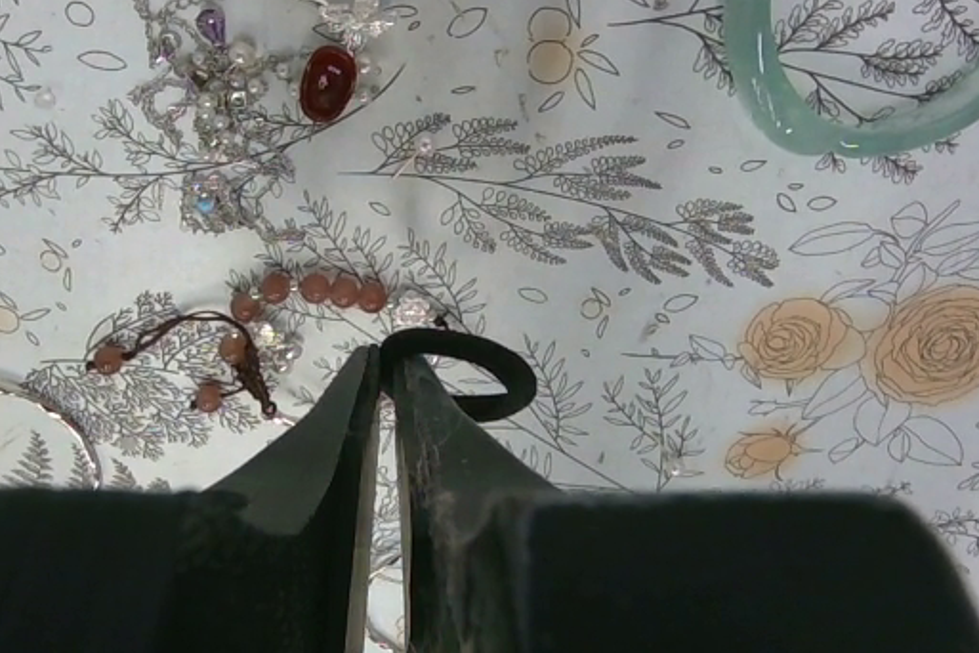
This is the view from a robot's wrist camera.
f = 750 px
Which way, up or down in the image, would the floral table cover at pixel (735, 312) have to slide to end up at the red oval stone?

up

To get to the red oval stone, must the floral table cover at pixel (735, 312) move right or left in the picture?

left

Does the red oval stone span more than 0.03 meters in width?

Nope

